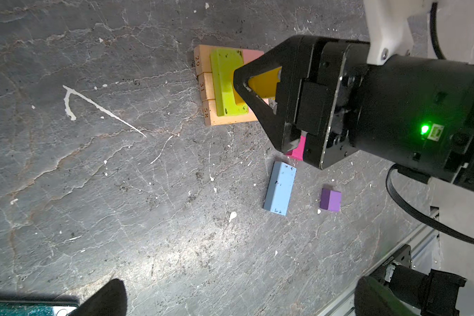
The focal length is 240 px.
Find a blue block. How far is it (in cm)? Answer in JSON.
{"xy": [278, 195], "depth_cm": 29.8}
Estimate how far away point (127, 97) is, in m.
0.209
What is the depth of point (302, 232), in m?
0.349
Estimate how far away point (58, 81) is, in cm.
18.1
